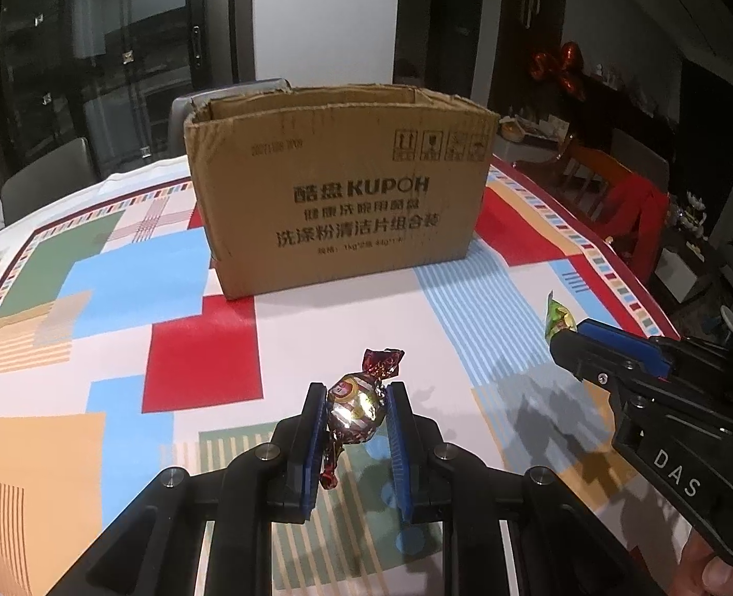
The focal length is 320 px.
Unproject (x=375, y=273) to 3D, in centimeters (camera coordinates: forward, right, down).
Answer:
(28.8, 0.8, -2.2)

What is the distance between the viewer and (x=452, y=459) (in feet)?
0.230

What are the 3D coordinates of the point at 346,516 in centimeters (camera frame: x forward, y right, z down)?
(14.9, -1.0, 12.3)

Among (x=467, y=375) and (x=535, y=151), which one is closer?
(x=467, y=375)

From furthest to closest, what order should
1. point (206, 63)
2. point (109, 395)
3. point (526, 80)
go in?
point (526, 80), point (206, 63), point (109, 395)

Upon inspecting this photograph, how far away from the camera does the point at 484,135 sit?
21.5 centimetres

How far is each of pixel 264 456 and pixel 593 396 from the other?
0.258m

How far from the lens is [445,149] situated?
0.707ft

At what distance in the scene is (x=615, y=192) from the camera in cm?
55.8

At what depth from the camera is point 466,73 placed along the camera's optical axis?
2233 millimetres

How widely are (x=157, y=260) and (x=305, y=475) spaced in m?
0.324

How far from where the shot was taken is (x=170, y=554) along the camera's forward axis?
0.121 ft

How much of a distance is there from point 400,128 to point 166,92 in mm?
3241

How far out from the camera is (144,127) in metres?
1.074

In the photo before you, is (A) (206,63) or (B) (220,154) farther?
(A) (206,63)

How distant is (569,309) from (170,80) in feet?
11.711

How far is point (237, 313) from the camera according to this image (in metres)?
0.246

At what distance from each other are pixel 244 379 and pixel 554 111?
3073mm

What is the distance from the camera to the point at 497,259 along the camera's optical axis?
31.5 centimetres

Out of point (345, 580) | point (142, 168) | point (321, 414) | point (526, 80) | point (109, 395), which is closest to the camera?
point (321, 414)

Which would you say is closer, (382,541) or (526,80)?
(382,541)

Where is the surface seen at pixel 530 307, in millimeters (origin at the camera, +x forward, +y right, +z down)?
(274, 155, 8)

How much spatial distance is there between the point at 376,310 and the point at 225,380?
130mm
